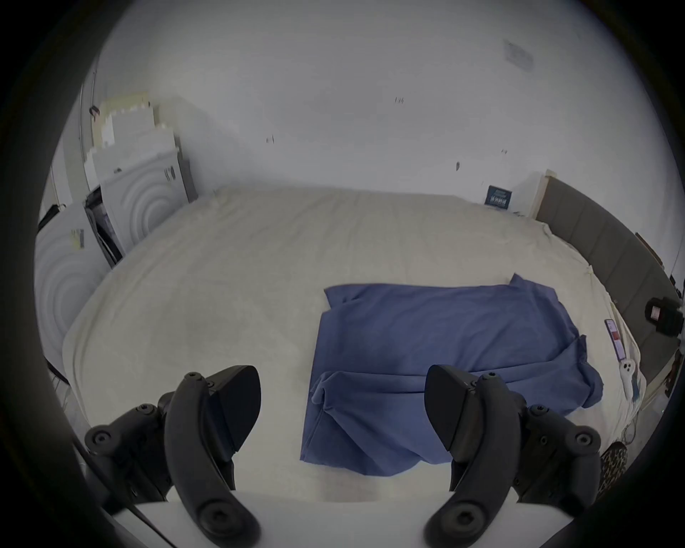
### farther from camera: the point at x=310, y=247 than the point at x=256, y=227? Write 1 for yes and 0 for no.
0

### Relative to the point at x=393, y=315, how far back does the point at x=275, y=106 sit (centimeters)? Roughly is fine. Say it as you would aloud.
Forty centimetres.

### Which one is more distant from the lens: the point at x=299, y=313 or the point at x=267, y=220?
The point at x=267, y=220.

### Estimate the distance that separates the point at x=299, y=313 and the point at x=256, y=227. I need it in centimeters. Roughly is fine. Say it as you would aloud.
Thirty-eight centimetres.

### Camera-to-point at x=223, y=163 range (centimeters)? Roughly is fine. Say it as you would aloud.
Ninety-four centimetres.

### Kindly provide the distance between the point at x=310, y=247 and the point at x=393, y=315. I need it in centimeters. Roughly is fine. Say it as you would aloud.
Twenty-seven centimetres.

